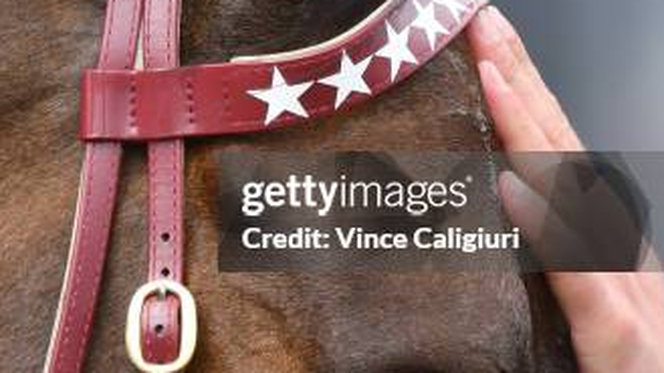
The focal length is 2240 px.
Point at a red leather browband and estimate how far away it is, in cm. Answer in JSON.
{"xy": [287, 73], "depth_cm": 83.7}
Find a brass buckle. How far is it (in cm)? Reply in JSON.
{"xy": [184, 327], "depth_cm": 80.3}
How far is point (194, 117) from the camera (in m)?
0.827
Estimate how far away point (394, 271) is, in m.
0.826
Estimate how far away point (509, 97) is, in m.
0.881
